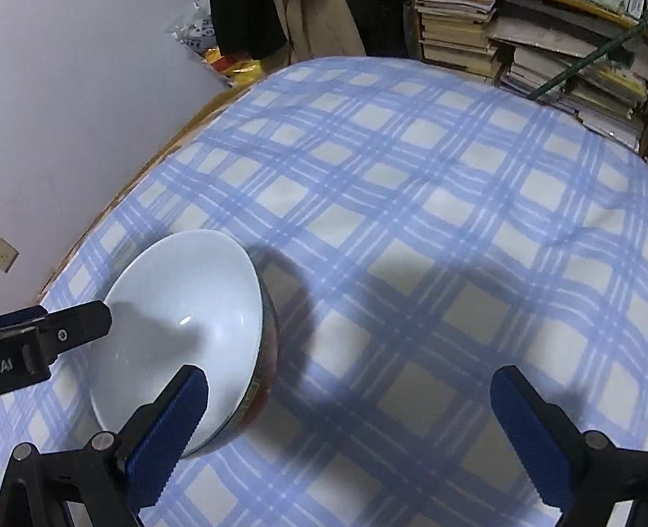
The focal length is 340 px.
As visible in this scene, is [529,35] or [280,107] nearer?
[280,107]

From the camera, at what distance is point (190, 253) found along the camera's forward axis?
16.4 centimetres

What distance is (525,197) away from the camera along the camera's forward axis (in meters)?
0.191

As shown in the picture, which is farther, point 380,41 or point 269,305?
point 380,41

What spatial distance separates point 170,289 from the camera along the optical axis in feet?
0.568

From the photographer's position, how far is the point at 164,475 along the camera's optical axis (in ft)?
0.228

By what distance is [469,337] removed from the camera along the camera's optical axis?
156 mm

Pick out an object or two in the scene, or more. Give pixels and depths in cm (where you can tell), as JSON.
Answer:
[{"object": "bowl", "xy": [187, 328], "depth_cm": 19.0}, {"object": "white wall", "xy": [50, 49]}]

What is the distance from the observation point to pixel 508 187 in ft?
0.649

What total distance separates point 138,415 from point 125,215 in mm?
279

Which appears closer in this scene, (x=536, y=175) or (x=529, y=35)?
(x=536, y=175)

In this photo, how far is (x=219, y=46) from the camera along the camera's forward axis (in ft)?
2.513

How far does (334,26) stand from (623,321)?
3.032 ft

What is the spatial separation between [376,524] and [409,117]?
27.8cm

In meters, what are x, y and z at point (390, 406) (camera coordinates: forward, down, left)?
(0.148, 0.067, -0.031)

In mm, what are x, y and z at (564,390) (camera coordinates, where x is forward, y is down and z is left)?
(123, 61, -114)

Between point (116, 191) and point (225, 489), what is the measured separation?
1084mm

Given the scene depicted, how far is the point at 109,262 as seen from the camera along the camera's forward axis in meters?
0.261
